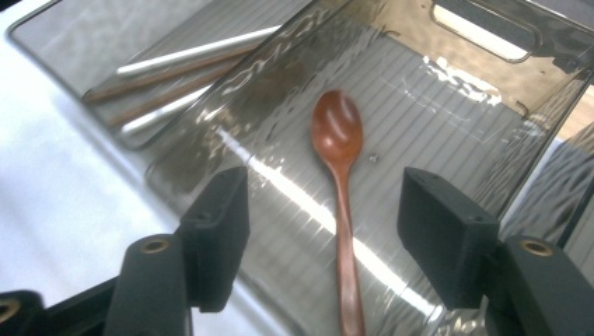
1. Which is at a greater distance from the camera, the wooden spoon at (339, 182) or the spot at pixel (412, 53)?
the spot at pixel (412, 53)
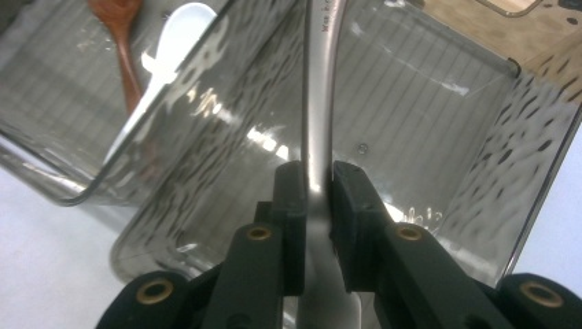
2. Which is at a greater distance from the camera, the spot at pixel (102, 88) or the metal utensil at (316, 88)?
the spot at pixel (102, 88)
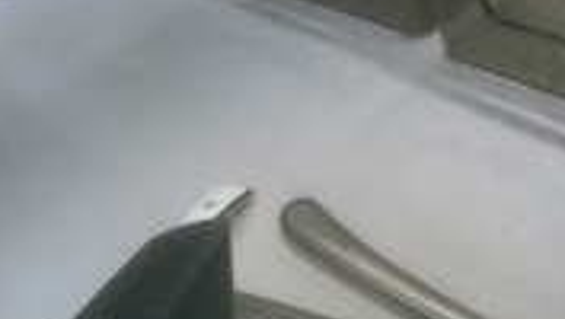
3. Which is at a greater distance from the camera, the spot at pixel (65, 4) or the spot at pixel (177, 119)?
the spot at pixel (65, 4)
